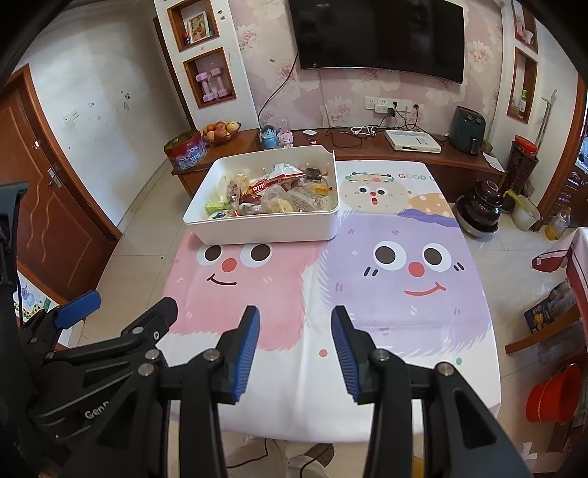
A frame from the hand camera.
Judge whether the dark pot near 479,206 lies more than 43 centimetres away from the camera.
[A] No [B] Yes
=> B
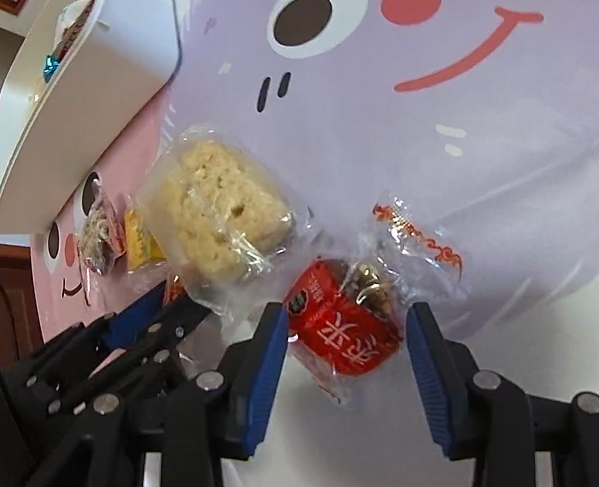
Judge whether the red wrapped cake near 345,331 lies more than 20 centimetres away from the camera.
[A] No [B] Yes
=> A
